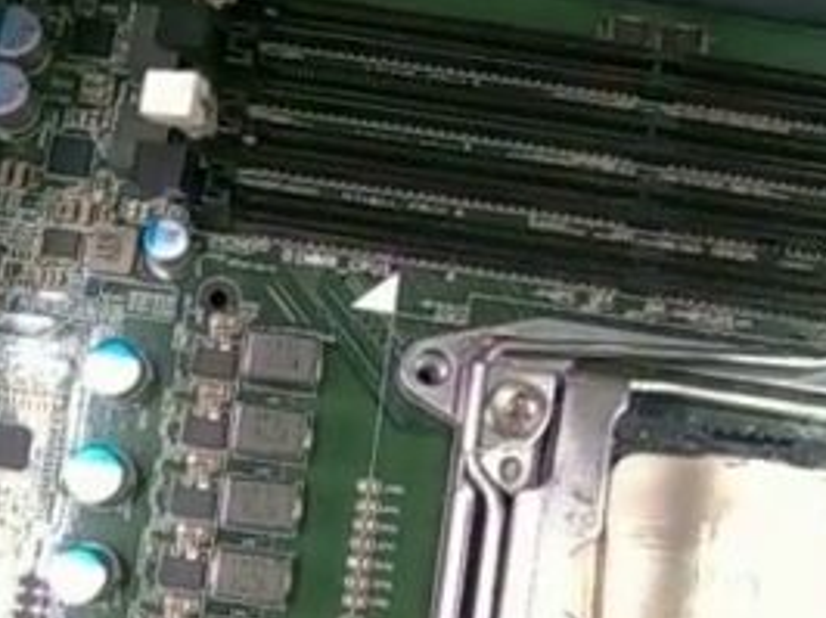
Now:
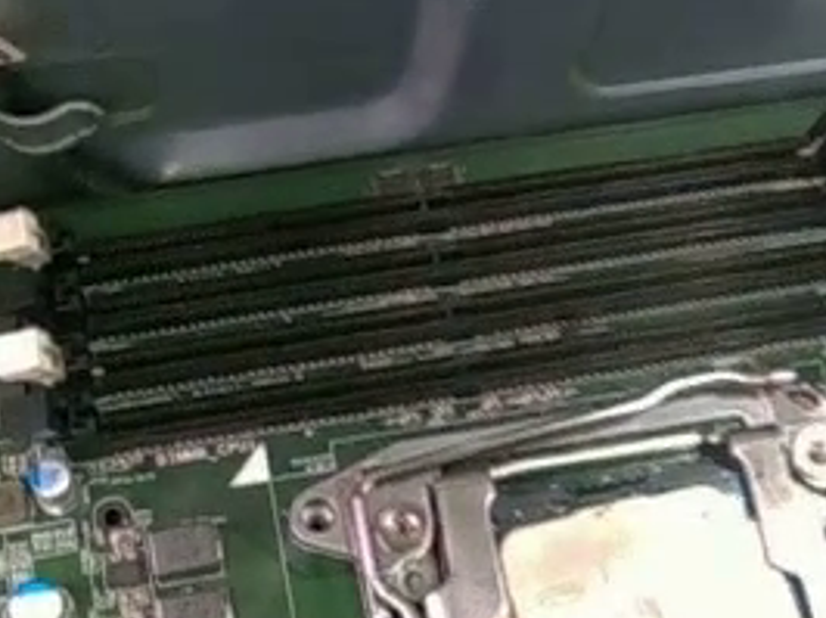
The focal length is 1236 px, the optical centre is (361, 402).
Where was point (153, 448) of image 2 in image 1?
[283, 241]
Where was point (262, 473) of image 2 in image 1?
[387, 304]
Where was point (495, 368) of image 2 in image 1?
[673, 271]
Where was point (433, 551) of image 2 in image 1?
[540, 445]
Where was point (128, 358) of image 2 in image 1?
[286, 136]
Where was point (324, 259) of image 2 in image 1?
[528, 92]
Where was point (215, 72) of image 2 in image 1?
out of view
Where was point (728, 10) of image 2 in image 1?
out of view
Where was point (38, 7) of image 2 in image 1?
out of view
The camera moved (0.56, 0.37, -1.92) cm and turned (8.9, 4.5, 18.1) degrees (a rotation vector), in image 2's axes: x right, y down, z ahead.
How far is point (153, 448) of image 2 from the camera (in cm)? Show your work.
In image 1: (283, 241)
Lens distortion: small
Without the rotation = (283, 241) rotated by (-8.9, -4.5, -18.1) degrees = (171, 478)
Parallax in y = 478 - 448 = 30 px
Pixels from centre = 478 - 402 = 76 px
Depth = (focal length × move down - pixels from centre × move ahead) / parallax = (1236 × 0.37 - 76 × (-1.92)) / 30 = (457.32 - (-145.92)) / 30 = 603.24 / 30 = 20.1 cm
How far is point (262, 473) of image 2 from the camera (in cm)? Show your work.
In image 1: (387, 304)
Lens distortion: small
Without the rotation = (387, 304) rotated by (-8.9, -4.5, -18.1) degrees = (290, 505)
Parallax in y = 505 - 473 = 32 px
Pixels from centre = 505 - 402 = 103 px
Depth = (focal length × move down - pixels from centre × move ahead) / parallax = (1236 × 0.37 - 103 × (-1.92)) / 32 = (457.32 - (-197.76)) / 32 = 655.08 / 32 = 20.5 cm
